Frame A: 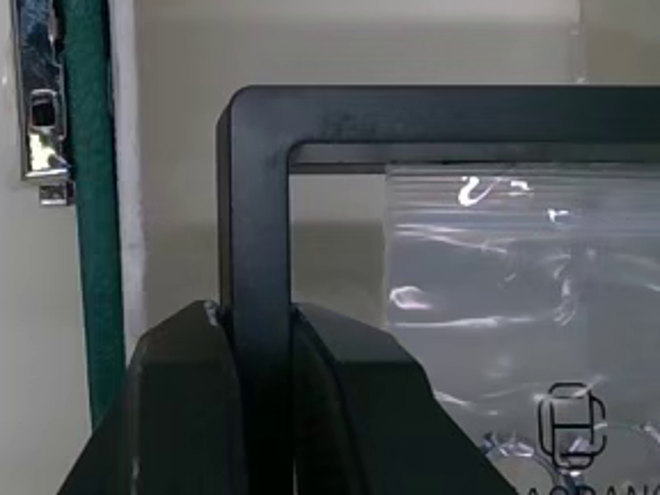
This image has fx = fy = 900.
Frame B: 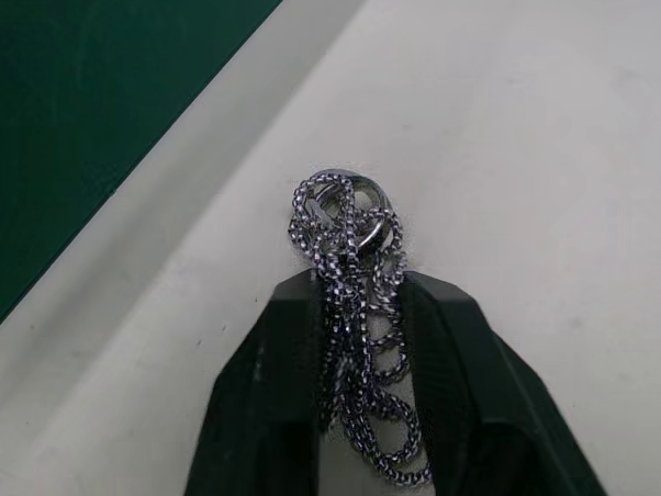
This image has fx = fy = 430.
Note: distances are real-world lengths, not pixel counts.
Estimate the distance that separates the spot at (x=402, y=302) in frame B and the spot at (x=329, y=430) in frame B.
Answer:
Roughly 3.1 cm.
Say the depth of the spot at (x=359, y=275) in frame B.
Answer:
Roughly 10.2 cm.
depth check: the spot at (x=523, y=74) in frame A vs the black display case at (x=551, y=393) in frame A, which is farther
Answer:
The spot at (x=523, y=74) in frame A.
